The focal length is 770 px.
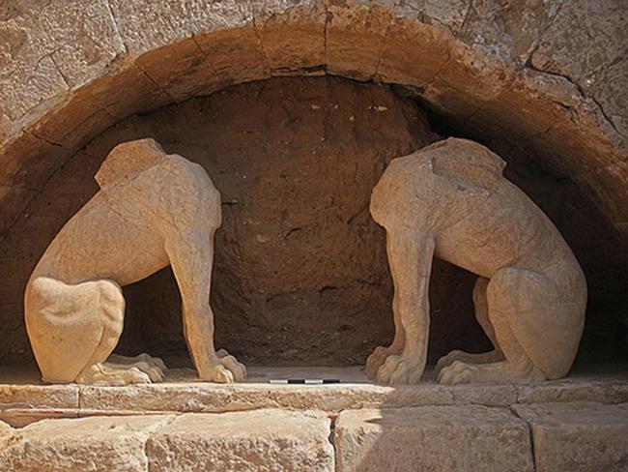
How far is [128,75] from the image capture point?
3.80 meters

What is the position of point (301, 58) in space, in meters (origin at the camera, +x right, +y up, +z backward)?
(-0.07, 0.96, -4.14)

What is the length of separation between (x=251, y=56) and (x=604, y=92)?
5.84 ft

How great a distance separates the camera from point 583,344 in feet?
15.2

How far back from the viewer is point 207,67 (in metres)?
4.08

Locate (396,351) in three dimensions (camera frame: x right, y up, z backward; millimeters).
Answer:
(423, -591, -3922)

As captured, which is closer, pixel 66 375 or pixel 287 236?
pixel 66 375

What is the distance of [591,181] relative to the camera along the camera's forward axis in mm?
4160

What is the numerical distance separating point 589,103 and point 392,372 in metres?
1.60

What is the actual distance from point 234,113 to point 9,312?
5.75ft

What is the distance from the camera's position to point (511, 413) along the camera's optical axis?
11.4 feet

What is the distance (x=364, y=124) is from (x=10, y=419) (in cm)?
246

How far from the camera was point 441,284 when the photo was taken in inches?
177

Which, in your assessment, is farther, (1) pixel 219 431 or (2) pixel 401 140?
(2) pixel 401 140

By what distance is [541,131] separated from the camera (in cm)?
406

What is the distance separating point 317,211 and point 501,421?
169 cm

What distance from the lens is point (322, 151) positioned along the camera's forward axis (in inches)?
175

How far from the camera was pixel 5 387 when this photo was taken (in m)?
3.64

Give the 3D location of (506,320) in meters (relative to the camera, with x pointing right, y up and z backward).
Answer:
(0.93, -0.41, -3.68)

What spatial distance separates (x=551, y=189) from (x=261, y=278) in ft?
5.89
